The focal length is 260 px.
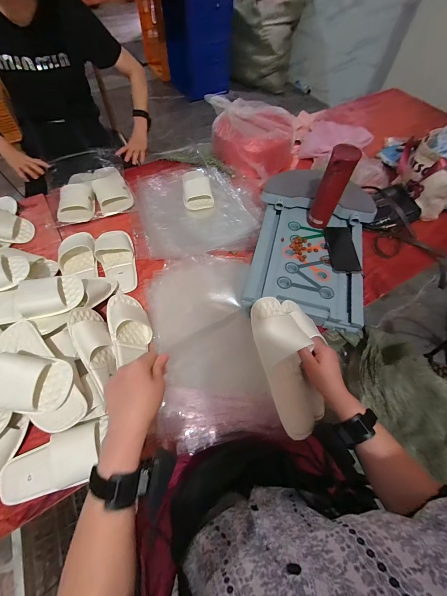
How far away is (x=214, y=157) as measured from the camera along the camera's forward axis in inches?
40.19

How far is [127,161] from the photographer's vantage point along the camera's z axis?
3.321 ft

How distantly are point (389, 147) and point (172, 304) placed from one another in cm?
119.5

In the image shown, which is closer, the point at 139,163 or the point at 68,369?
the point at 68,369

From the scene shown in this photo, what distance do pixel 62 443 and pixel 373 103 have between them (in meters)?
2.06

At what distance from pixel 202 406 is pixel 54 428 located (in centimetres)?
27.2

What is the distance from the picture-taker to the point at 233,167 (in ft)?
3.34

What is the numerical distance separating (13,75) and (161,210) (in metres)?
0.65

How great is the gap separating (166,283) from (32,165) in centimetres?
71.2

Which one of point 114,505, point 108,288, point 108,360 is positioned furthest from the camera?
point 108,288

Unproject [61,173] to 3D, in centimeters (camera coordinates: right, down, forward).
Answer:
(-63.3, -48.9, 100.9)

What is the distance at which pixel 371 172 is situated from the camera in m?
1.02

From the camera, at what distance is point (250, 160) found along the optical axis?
964 mm

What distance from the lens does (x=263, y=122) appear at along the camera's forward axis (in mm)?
1002

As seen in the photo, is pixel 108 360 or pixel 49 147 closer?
pixel 108 360

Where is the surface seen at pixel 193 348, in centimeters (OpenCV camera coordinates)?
(-7.2, 11.9, 61.1)

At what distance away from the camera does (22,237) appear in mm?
807

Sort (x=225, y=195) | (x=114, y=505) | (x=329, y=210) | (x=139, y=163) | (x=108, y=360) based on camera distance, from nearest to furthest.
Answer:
(x=114, y=505) → (x=108, y=360) → (x=329, y=210) → (x=225, y=195) → (x=139, y=163)

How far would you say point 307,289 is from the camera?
2.197ft

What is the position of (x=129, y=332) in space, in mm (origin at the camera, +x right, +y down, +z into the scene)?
(-223, 81, 609)

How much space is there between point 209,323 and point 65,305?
1.063ft

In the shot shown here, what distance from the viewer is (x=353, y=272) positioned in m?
0.72

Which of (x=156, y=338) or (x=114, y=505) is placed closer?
(x=114, y=505)
